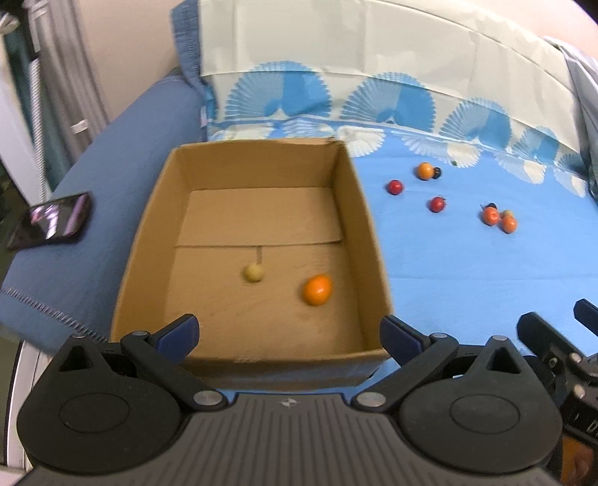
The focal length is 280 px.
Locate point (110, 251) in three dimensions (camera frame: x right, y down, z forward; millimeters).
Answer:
(-232, 1, 302)

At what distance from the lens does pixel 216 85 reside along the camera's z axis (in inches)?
23.26

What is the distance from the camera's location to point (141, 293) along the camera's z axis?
0.300 metres

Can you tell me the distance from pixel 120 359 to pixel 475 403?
0.111 meters

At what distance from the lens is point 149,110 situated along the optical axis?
0.479 m

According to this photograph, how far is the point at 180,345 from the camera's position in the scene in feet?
0.368

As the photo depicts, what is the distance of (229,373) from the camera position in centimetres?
25.6

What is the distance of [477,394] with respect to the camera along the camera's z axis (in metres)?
0.052

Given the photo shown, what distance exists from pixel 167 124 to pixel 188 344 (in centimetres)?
50.1

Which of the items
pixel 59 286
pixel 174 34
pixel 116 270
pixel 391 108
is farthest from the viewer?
pixel 391 108

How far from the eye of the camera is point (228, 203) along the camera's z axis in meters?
0.479

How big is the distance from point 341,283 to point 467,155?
572 mm

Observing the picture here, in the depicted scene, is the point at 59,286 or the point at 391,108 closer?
the point at 59,286

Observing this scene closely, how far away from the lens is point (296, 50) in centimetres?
54.5

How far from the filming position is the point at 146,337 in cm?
9.2

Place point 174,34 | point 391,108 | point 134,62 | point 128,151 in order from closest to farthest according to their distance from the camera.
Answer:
point 128,151
point 174,34
point 391,108
point 134,62

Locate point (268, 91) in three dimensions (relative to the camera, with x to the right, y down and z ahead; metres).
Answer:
(-0.056, -0.398, 0.614)

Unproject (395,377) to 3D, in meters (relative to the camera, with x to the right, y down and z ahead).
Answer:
(0.029, 0.036, 0.068)

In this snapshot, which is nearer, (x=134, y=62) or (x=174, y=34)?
(x=174, y=34)

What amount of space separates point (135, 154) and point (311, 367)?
0.416m

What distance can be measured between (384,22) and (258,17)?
1.002ft

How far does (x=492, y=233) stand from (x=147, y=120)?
2.446 ft

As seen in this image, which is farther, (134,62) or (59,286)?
(134,62)
